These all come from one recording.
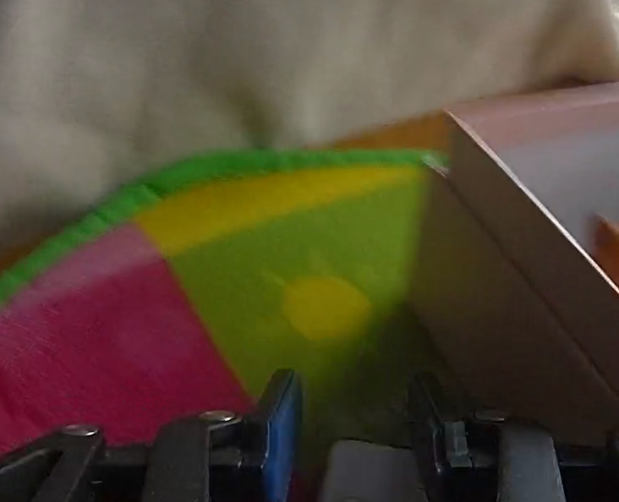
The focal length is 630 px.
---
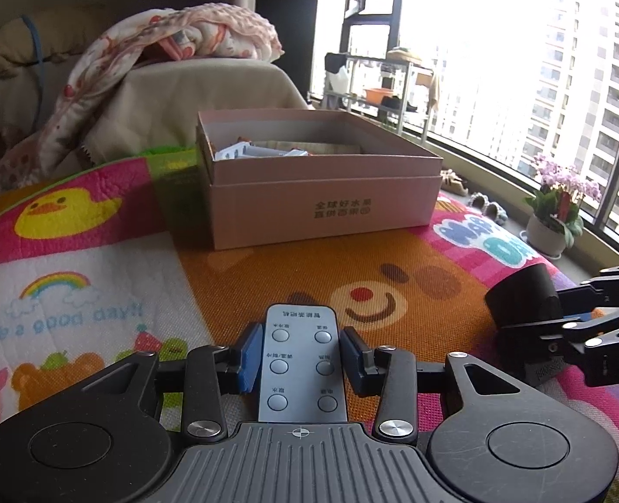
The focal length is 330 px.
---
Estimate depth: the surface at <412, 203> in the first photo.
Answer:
Estimated at 9.4 inches.
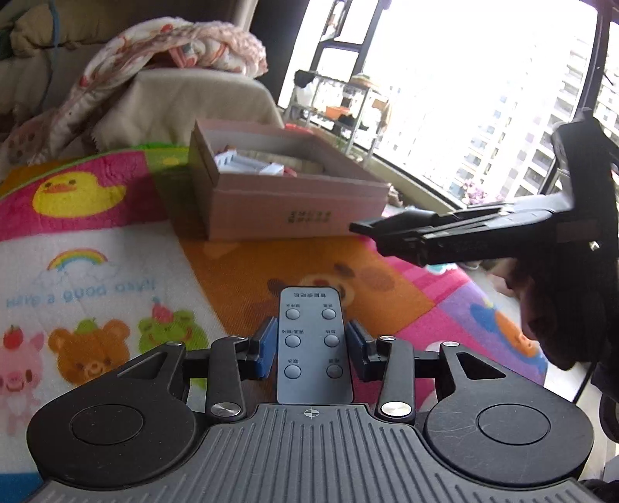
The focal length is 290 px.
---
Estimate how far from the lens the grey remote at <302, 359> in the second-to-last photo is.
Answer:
The camera is 5.4 inches from the grey remote at <302, 359> in the second-to-last photo.
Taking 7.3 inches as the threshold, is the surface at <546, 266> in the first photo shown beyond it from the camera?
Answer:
no
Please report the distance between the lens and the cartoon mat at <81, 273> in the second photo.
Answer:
It's about 7.5 inches away.
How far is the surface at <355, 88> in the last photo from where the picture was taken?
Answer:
Roughly 81.3 inches.
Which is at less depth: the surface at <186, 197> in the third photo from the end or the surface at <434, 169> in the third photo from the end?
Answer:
The surface at <434, 169> in the third photo from the end is closest.
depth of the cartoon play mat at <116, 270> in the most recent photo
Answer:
It's roughly 7.4 inches from the lens.
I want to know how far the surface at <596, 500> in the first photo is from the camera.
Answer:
Depth: 3.3 inches.
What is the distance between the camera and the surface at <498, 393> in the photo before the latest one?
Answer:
Looks like 2.9 inches.
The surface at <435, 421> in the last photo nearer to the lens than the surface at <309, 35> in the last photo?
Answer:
yes
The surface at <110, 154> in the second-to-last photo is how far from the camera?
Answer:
Looks like 14.7 inches.
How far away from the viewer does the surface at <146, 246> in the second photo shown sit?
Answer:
9.0 inches, roughly.
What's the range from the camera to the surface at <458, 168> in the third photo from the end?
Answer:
About 6.2 inches.
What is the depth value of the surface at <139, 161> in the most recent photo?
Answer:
The depth is 13.6 inches.
